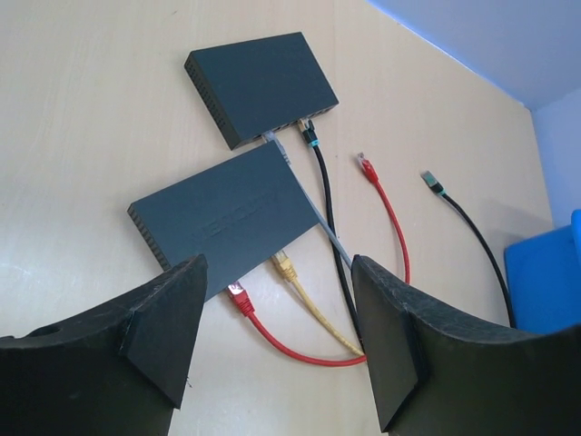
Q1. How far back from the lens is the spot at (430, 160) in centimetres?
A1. 56.3 cm

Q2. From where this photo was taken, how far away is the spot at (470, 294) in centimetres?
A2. 53.6 cm

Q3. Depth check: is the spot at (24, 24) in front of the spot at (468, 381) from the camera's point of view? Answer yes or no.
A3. No

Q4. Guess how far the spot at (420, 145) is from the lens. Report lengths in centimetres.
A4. 55.8 cm

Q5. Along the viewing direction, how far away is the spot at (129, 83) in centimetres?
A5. 32.8 cm

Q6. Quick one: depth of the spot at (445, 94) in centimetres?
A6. 64.0 cm

